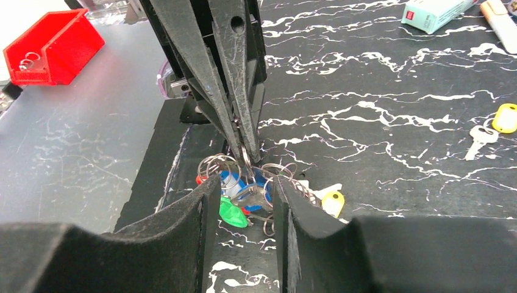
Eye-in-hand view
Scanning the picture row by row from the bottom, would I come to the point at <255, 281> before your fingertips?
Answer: Yes.
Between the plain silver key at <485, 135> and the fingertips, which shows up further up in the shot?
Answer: The plain silver key at <485, 135>.
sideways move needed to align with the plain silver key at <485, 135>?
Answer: Right by 26.7 centimetres.
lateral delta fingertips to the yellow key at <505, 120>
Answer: Right by 29.3 centimetres.
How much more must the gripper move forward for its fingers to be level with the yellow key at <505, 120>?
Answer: 13.2 centimetres.
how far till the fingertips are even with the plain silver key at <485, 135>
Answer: 11.7 centimetres.
